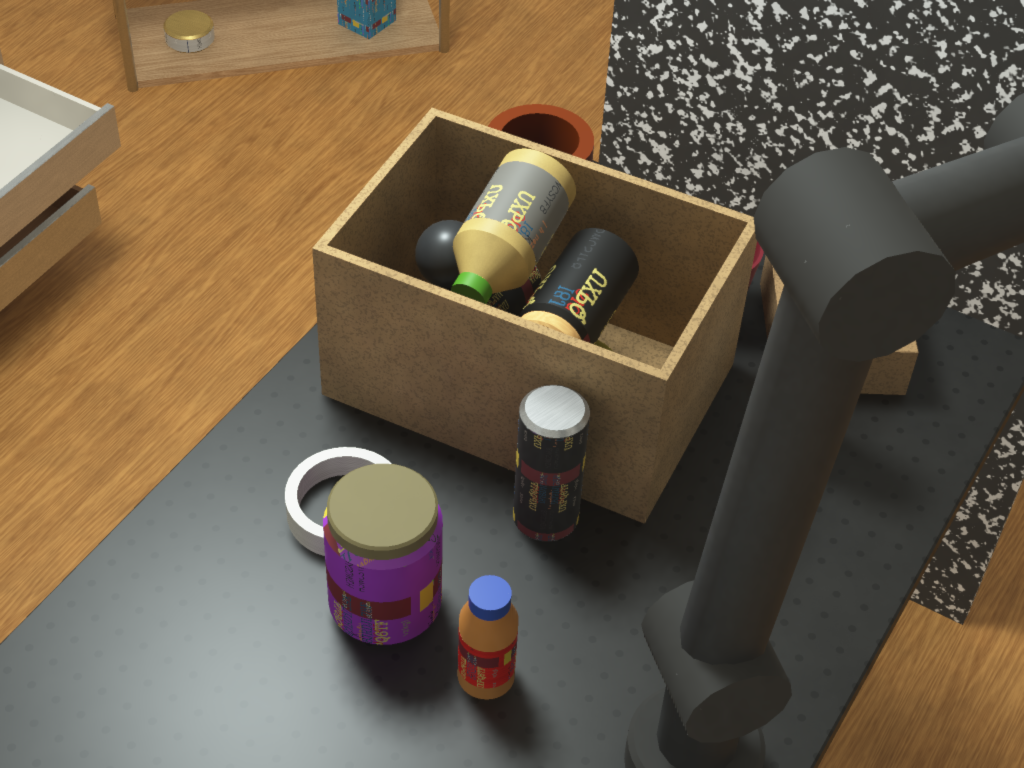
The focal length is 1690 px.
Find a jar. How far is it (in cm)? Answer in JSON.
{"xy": [383, 553], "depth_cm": 119.5}
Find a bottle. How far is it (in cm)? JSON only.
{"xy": [511, 224], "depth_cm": 133.2}
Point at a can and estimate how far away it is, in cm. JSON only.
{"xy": [550, 462], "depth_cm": 127.4}
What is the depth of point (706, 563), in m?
1.03
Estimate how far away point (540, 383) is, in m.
1.31
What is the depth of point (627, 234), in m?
1.43
